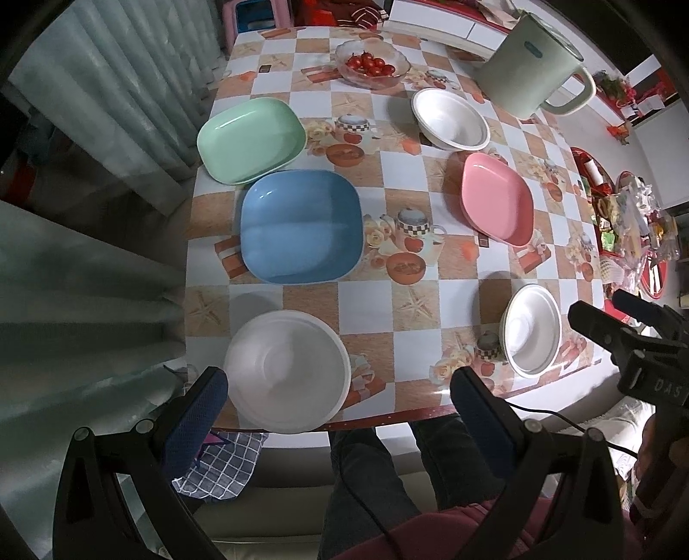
Checking: how far is the checked table at pixel (388, 181) from my camera right now in inches?
12.8
ok so the blue plate at pixel (300, 226) and the checked cloth at pixel (220, 465), which one is further away from the camera in this shot
checked cloth
Can you tell how far the pink plate at pixel (496, 199) is from the camera in inches?
13.4
Who's closer to the camera, point (346, 502) or the green plate at pixel (251, 140)?
green plate at pixel (251, 140)
Which is nearer to us in this shot, point (373, 479) or point (328, 198)?
point (328, 198)
Which is farther out, point (360, 286) or point (289, 486)?
point (289, 486)
